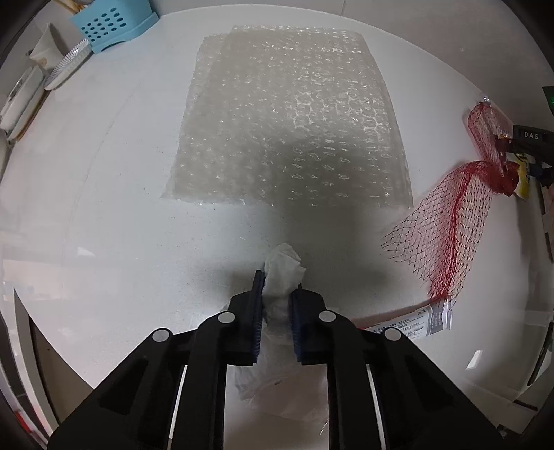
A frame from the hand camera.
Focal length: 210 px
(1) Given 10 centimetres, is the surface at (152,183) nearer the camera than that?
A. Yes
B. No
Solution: B
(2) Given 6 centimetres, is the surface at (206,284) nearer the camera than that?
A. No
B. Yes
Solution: A
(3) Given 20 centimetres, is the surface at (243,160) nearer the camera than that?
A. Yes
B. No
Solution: A
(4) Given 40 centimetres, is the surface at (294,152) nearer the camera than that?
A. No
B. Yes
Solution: B
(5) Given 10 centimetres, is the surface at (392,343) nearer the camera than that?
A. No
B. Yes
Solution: B
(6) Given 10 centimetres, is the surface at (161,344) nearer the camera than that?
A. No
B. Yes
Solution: B
